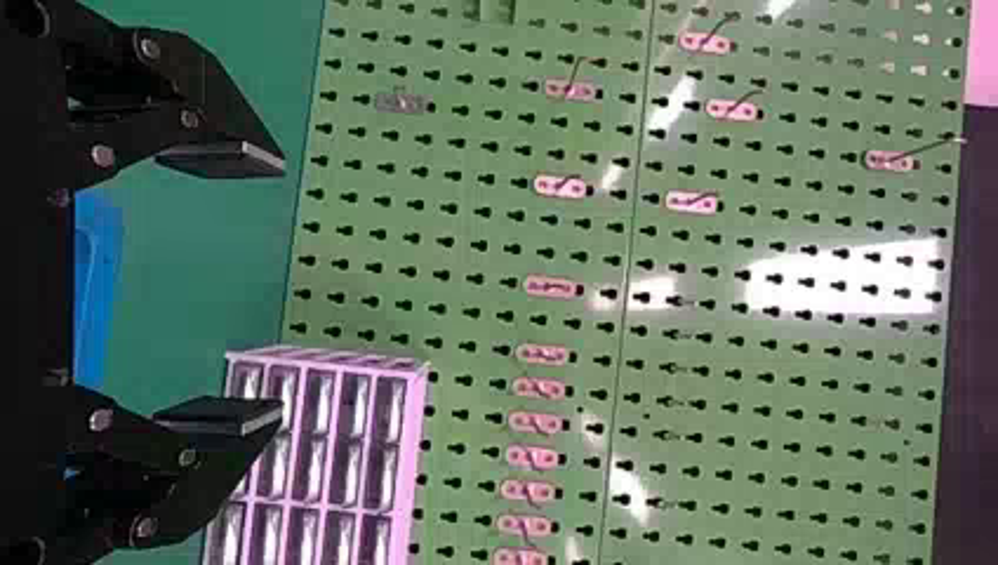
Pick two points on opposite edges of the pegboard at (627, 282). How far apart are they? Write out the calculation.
Physical span ~ 98.8 cm
Endpoints: (290, 282), (947, 282)
Span in the image = 947 - 290 = 657 px
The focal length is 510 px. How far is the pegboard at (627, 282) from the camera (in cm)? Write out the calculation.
Depth = focal length * physical span / span in the image = 510 * 98.8 / 657 = 76.7 cm
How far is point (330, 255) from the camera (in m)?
0.748
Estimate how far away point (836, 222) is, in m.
0.779
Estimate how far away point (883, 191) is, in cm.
77.6
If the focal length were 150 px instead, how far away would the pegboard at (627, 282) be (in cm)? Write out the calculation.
Depth = focal length * physical span / span in the image = 150 * 98.8 / 657 = 22.6 cm
